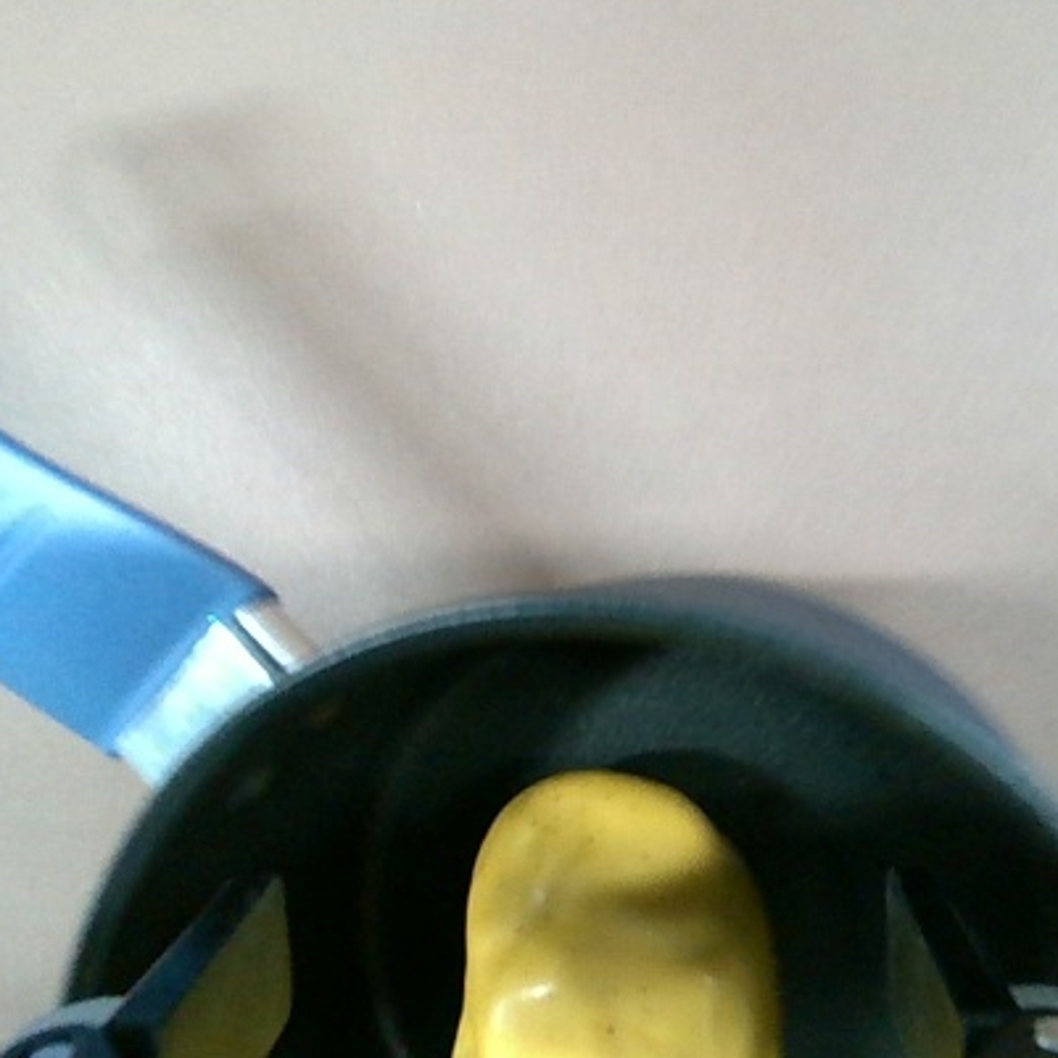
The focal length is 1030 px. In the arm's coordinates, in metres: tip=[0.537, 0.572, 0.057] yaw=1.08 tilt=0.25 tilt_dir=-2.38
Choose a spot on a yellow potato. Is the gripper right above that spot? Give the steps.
Yellow potato: pixel (623, 1025)
Going straight down, the gripper lands at: (592, 881)
Error right in the picture ≈ 0.007 m
Error up in the picture ≈ -0.019 m
Picture right, in the arm's axes = (cos(yaw), sin(yaw)) = (cos(1.08), sin(1.08)) = (0.471, 0.882)
Picture up, in the arm's axes = (-sin(yaw), cos(yaw)) = (-0.882, 0.471)
Move = error right · picture right + error up · picture up = 0.007 · (0.471, 0.882) + (-0.019) · (-0.882, 0.471) = (0.020, -0.003) m
Goal = tip + move = (0.537, 0.572) + (0.020, -0.003) = (0.557, 0.569) m
Length of the move = √(0.020² + (-0.003)²) = 0.02022 m
Lined up (within 0.02 m)? 0.02022 ≥ 0.02, so no
